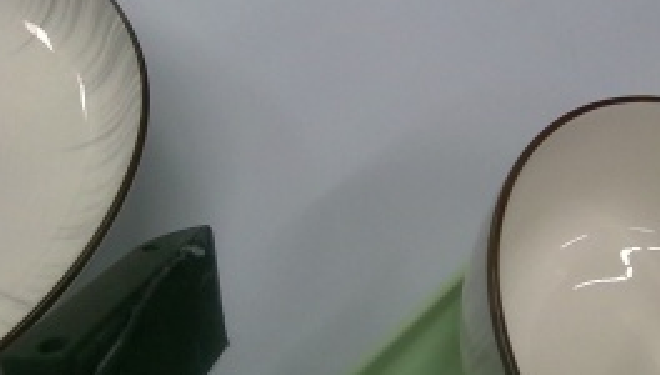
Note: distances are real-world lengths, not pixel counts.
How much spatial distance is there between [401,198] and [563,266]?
5.8 cm

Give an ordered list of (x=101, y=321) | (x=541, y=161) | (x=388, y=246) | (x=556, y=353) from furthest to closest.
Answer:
1. (x=388, y=246)
2. (x=556, y=353)
3. (x=541, y=161)
4. (x=101, y=321)

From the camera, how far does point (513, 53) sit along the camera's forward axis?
0.751 ft

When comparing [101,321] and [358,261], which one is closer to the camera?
[101,321]

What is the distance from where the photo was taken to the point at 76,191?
0.531 ft

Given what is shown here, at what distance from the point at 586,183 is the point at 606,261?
0.03 meters

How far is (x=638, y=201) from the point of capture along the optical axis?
0.473 feet

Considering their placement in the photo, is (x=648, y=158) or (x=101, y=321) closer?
(x=101, y=321)

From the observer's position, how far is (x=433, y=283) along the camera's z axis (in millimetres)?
168

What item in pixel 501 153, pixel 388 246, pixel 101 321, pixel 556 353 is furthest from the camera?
pixel 501 153

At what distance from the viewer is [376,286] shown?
0.545 feet

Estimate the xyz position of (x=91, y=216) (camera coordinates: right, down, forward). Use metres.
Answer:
(-0.060, 0.008, 0.149)

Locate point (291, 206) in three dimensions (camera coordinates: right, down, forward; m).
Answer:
(-0.012, 0.006, 0.179)

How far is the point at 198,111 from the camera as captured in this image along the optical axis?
7.69 inches

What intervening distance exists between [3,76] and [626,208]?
0.19 m

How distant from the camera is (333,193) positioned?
183mm

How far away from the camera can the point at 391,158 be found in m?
0.19

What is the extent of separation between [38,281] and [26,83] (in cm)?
7.2

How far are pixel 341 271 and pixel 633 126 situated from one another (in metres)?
0.09

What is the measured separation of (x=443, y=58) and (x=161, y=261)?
0.566ft

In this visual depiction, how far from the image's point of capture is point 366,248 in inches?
6.80

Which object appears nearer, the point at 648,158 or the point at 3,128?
the point at 648,158

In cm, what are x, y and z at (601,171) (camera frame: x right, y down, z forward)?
(7.3, -0.5, 13.8)
